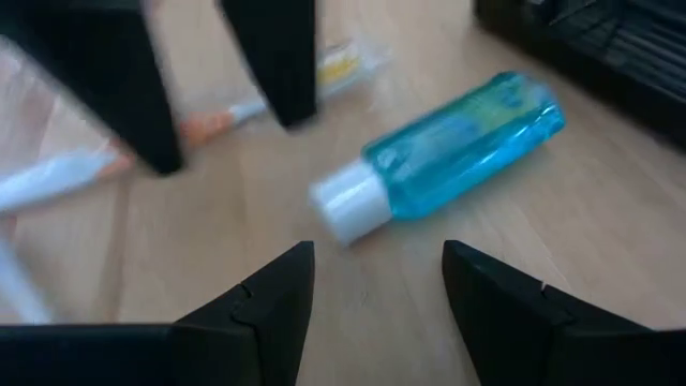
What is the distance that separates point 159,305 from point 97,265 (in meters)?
0.030

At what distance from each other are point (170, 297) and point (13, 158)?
110mm

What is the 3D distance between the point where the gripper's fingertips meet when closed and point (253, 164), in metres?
0.059

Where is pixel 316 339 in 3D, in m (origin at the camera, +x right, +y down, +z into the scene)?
(-0.008, 0.041, 0.097)

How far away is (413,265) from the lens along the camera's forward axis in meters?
0.105

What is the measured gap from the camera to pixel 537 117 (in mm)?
105

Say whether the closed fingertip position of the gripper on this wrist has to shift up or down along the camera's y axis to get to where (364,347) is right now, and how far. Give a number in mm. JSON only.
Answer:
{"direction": "down", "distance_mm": 24}

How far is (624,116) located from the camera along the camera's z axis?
125 millimetres

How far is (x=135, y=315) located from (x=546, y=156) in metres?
0.145

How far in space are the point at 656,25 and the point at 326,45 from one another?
0.132 m

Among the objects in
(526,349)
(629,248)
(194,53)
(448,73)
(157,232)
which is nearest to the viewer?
(526,349)

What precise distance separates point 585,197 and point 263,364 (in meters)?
0.108

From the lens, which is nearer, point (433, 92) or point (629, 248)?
point (629, 248)

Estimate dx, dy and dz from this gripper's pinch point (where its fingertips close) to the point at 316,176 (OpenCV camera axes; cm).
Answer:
(-2.1, -2.5, 1.7)

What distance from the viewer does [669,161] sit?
113mm

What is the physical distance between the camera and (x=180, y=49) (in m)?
0.178

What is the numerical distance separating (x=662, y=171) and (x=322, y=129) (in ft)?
0.385

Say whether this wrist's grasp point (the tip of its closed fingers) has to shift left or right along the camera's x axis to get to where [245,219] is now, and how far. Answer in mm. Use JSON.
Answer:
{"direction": "left", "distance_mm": 45}

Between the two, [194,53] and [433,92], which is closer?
[433,92]

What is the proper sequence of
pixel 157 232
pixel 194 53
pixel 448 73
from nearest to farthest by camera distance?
pixel 157 232
pixel 448 73
pixel 194 53

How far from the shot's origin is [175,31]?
188mm

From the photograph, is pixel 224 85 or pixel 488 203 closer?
pixel 488 203

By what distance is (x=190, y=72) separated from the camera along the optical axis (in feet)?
0.550

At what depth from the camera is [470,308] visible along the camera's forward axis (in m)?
0.086

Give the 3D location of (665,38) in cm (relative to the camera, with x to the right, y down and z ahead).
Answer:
(11.8, -5.7, 12.6)

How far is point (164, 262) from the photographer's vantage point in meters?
0.115

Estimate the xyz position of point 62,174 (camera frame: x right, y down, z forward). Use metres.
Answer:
(-0.115, -0.008, 0.139)
